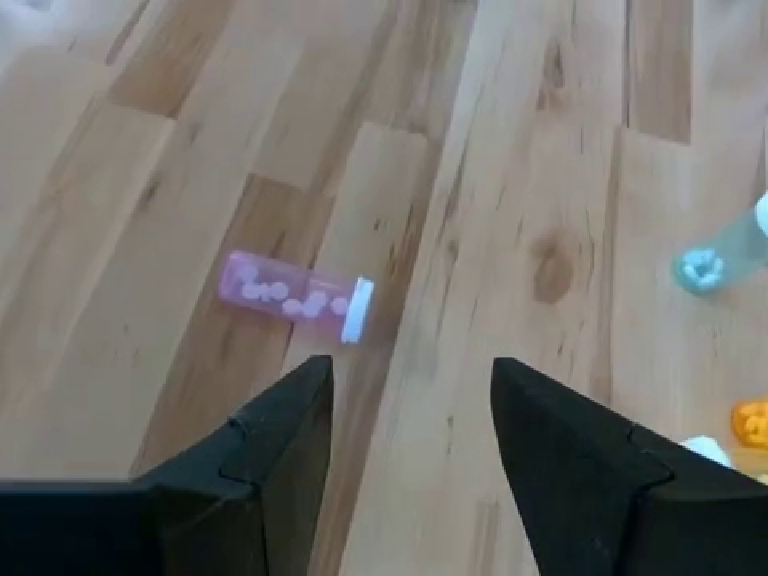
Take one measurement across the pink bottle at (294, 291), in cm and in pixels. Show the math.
Physical size ~ 2.4 cm
Endpoints: (287, 319), (301, 268)
Apparent size = sqrt((301 - 287)**2 + (319 - 268)**2) = 53 px
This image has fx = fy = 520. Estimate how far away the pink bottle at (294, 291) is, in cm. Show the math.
Depth = focal length * physical size / apparent size = 520 * 2.4 / 53 = 23.5 cm
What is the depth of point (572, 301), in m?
0.246
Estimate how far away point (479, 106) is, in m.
0.280
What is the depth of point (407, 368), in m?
0.227
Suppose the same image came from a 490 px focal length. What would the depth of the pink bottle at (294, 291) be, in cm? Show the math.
Depth = focal length * physical size / apparent size = 490 * 2.4 / 53 = 22.2 cm
